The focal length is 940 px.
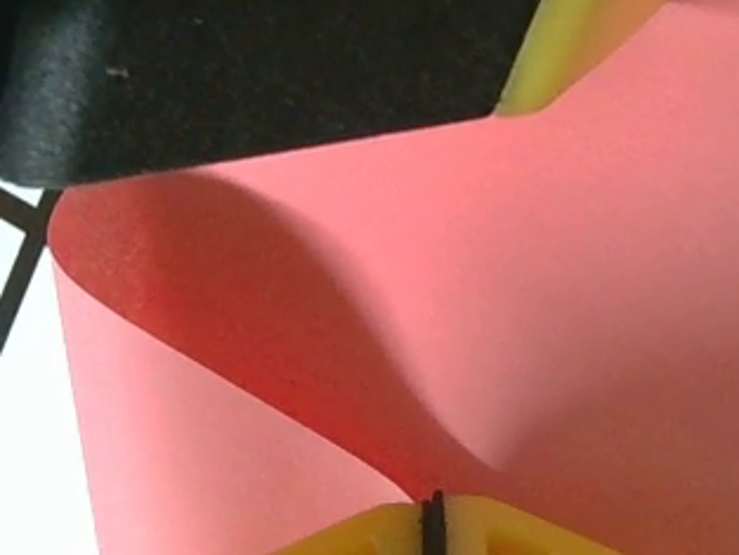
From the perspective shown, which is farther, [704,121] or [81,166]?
[704,121]

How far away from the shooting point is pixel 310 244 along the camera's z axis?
0.116 metres

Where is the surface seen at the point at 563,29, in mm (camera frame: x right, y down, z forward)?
(15, -19, 70)

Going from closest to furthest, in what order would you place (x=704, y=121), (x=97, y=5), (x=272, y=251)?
(x=97, y=5)
(x=704, y=121)
(x=272, y=251)

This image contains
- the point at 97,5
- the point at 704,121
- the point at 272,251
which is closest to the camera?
the point at 97,5

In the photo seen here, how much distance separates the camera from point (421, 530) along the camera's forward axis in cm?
8.4

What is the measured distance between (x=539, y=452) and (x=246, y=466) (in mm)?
37

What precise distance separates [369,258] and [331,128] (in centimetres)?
4.5

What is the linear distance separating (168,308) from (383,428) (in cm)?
3.4

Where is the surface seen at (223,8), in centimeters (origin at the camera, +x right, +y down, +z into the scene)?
(-0.9, -1.7, 5.9)

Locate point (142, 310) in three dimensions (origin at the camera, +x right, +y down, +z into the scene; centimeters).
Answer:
(-3.0, 0.4, 12.5)

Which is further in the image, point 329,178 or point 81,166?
point 329,178

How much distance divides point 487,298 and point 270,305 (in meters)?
0.028

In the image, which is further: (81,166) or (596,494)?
(596,494)

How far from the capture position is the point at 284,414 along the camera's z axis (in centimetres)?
11.6

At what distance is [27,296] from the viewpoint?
13.4 cm

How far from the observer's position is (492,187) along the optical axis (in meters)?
0.106

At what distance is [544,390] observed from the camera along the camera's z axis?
103 millimetres

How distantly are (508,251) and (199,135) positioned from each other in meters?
0.050

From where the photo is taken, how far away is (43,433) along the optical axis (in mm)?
131

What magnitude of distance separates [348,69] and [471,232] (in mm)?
45

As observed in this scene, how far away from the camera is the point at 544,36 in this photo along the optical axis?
0.228ft

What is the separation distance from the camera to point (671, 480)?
9.8 cm
